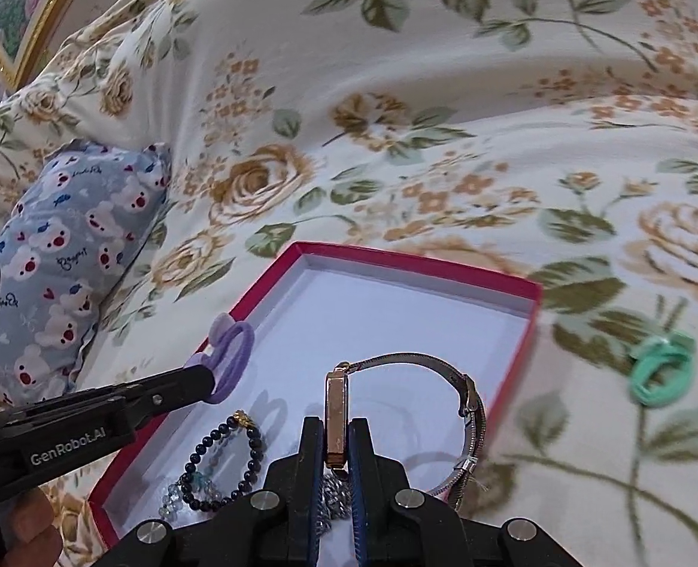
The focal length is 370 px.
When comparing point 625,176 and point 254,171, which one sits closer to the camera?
point 625,176

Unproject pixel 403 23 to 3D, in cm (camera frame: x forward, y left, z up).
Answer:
(37.4, -7.1, 32.8)

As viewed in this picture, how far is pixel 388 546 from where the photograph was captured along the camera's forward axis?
6.0cm

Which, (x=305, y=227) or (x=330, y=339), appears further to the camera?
(x=305, y=227)

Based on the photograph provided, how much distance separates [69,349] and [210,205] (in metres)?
0.329

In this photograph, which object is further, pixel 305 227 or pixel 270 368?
pixel 305 227

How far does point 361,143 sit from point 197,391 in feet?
1.255

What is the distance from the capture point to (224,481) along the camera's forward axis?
0.204 m

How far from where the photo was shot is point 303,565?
5.5 centimetres

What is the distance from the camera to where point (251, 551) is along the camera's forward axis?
5.4cm

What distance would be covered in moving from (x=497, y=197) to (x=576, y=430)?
22.2 centimetres

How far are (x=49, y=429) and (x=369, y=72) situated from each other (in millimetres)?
477

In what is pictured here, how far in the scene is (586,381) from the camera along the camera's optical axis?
0.173m

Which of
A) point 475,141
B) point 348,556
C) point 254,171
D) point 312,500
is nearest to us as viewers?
point 312,500

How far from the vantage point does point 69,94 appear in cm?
60.0

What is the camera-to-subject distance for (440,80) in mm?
395

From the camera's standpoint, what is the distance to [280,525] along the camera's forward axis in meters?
0.065

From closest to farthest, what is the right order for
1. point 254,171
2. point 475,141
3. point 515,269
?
point 515,269
point 475,141
point 254,171

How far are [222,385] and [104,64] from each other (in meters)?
0.867

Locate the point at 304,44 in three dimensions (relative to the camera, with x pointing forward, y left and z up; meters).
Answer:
(0.421, 0.054, 0.328)

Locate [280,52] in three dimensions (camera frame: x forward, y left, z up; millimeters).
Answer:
(435, 89, 326)

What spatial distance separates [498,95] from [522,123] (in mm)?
50

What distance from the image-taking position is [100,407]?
0.102 meters
